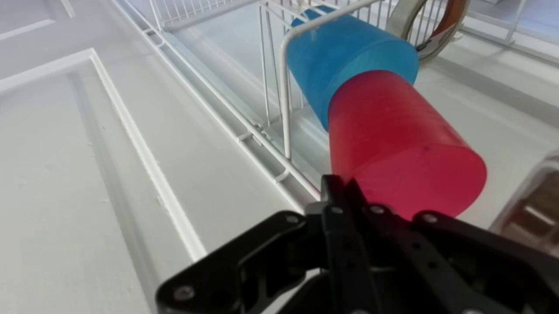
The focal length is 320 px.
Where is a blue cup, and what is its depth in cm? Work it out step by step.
Location: (350, 48)
Edges: (301, 89), (397, 37)
Apparent size = √((397 - 301)² + (89 - 37)²) = 109 px
True size ≈ 7.1 cm
Depth = focal length × true size / apparent size = 320 × 7.1 / 109 = 20.8 cm
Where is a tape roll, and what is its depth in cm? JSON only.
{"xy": [404, 14], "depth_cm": 29.9}
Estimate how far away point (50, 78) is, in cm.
45.8
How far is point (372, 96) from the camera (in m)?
0.180
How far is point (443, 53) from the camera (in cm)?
37.1
